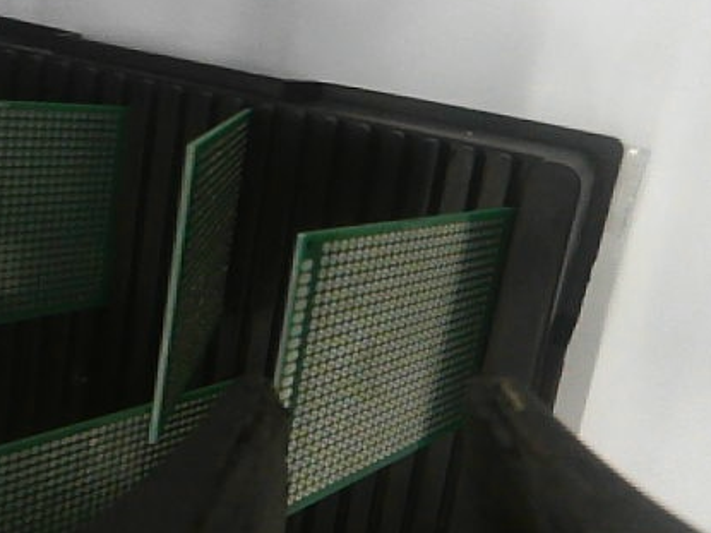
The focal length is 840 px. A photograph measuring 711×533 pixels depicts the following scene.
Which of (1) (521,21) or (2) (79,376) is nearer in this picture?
(1) (521,21)

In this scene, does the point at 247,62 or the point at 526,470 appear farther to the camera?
the point at 247,62

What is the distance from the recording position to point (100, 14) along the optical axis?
0.916 ft

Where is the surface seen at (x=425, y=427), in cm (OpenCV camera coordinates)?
(1.7, 3.9, 20.7)

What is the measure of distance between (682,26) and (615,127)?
0.031 meters

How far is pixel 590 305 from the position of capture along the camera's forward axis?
9.37 inches

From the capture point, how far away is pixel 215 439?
100 millimetres

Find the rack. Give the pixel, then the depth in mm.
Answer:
(569, 242), 207 mm

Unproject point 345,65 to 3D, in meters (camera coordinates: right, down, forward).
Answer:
(-0.003, -0.061, 0.254)

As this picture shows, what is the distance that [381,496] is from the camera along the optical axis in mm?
236

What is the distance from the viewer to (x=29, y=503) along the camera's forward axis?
201mm

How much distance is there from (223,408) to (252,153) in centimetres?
13.1

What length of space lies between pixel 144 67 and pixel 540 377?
143 mm

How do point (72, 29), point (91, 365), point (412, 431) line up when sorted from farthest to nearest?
point (72, 29)
point (91, 365)
point (412, 431)

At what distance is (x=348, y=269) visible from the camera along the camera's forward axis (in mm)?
163

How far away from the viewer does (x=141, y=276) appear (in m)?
0.248

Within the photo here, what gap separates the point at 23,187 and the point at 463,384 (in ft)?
0.412

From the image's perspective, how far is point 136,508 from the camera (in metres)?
0.085
